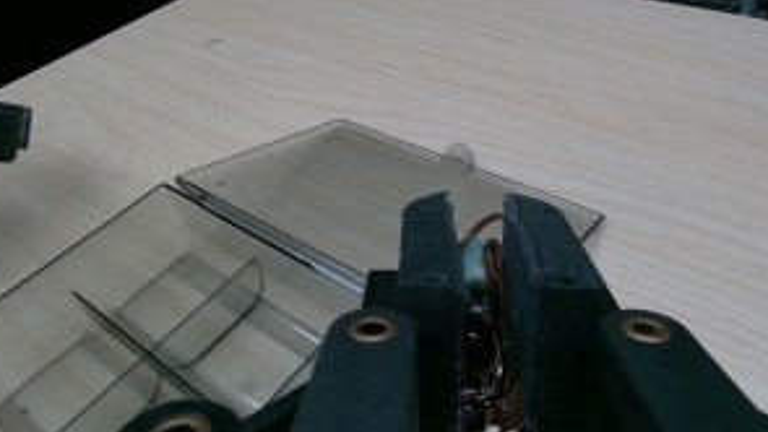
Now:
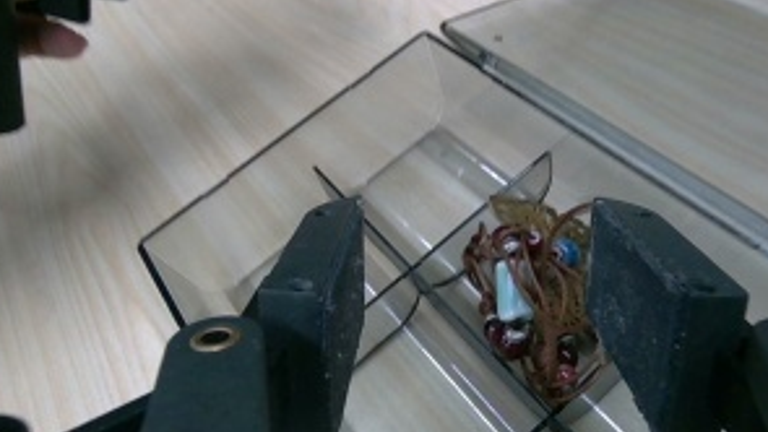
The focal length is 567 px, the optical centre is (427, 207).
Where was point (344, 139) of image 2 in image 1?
[99, 267]
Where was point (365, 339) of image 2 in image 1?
[119, 424]
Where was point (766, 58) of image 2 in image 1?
[416, 184]
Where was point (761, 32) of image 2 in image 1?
[413, 167]
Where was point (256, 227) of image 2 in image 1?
[18, 349]
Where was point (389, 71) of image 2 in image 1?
[134, 213]
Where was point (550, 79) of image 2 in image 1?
[273, 210]
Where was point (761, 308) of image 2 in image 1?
hidden
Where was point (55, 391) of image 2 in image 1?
out of view
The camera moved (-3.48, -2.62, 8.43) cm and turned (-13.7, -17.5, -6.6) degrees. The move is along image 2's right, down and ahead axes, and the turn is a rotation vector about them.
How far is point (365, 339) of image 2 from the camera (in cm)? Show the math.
Same point in image 1: (119, 424)
Lens distortion: small
Without the rotation = (119, 424) rotated by (13.7, 17.5, 6.6) degrees = (315, 243)
Shift in y = 243 - 339 = -96 px
Pixels from centre = 243 - 207 = 36 px
Depth = (focal length * move down - pixels from centre * move ahead) / shift = (567 * (-2.62) - 36 * 8.43) / (-96) = (-1485.54 - 303.48) / (-96) = -1789.02 / (-96) = 18.6 cm
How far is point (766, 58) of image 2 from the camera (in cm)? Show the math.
Same point in image 1: (416, 184)
Lens distortion: small
Without the rotation = (416, 184) rotated by (13.7, 17.5, 6.6) degrees = (609, 49)
Shift in x = 609 - 766 = -157 px
Pixels from centre = 609 - 427 = 182 px
Depth = (focal length * move right - pixels from centre * move ahead) / shift = (567 * (-3.48) - 182 * 8.43) / (-157) = (-1973.16 - 1534.26) / (-157) = -3507.42 / (-157) = 22.3 cm
